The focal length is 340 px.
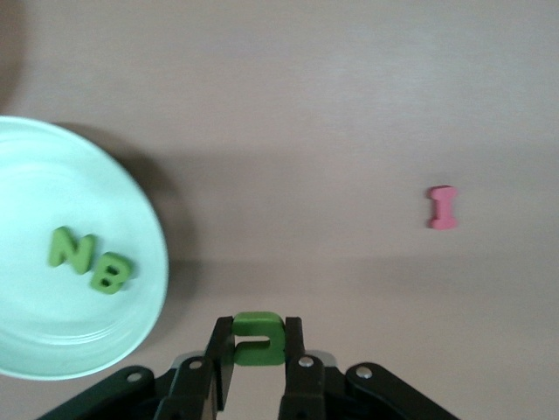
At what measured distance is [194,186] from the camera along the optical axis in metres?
0.255

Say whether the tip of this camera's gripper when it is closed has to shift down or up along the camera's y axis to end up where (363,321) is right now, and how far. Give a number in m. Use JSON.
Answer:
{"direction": "down", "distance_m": 0.033}

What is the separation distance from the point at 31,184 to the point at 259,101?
18.0cm

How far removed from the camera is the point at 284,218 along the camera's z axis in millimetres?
261

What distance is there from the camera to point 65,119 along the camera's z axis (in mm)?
243

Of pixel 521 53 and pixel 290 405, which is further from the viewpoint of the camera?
pixel 521 53

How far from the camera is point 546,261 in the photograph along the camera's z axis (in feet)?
0.886

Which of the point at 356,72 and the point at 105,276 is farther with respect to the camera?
the point at 105,276

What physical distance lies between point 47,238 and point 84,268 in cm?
3.7

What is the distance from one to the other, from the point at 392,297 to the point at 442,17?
0.209 meters

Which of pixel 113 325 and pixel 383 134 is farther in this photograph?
pixel 113 325

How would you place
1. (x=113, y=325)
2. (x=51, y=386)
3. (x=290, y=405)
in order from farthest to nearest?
(x=51, y=386) > (x=113, y=325) > (x=290, y=405)

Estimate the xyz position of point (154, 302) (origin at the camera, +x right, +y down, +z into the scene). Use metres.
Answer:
(-0.095, 0.068, 0.251)

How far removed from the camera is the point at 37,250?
0.262m

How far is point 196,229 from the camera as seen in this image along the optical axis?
0.263 meters

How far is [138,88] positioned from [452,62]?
22.1 cm

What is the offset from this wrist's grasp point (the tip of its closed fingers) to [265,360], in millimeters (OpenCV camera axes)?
(4, 6, -16)

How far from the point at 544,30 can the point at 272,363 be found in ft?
0.906

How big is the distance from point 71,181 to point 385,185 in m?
0.234

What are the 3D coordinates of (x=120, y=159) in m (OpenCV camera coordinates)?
(-0.120, -0.038, 0.250)

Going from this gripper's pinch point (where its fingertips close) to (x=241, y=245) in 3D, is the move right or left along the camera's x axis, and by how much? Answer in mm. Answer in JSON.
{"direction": "left", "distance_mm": 20}

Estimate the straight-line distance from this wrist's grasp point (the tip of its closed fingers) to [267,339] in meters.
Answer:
0.006

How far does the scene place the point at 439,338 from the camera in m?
0.288

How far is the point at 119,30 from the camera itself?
22.9cm

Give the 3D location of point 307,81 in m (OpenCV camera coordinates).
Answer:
(0.019, -0.091, 0.237)

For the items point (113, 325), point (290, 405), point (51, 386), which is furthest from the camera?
point (51, 386)

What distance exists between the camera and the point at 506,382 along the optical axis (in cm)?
29.9
